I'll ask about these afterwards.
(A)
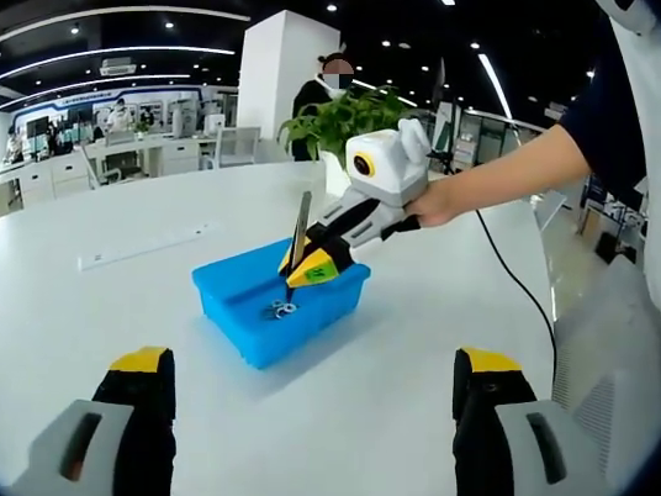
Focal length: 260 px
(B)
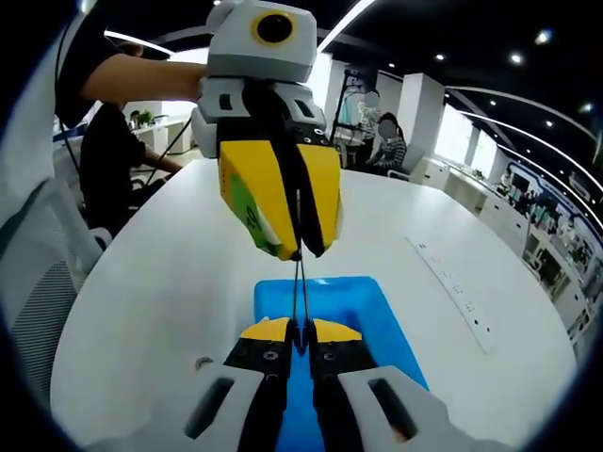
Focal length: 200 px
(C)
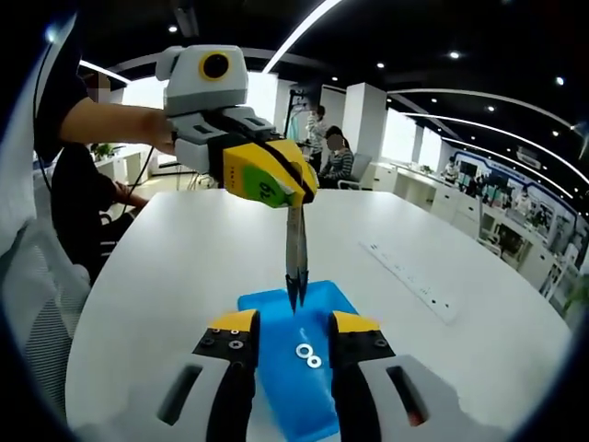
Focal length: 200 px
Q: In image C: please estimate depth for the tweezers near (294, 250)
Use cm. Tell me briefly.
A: About 11.6 cm.
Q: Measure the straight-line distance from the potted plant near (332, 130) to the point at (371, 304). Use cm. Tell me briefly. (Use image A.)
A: 48.9 cm or so.
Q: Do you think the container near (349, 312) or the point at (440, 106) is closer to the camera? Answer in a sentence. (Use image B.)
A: I'd say the container near (349, 312).
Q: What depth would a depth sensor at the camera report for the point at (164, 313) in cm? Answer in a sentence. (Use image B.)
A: It's 16.6 cm away.
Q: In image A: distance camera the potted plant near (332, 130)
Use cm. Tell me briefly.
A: Estimated at 63.2 cm.
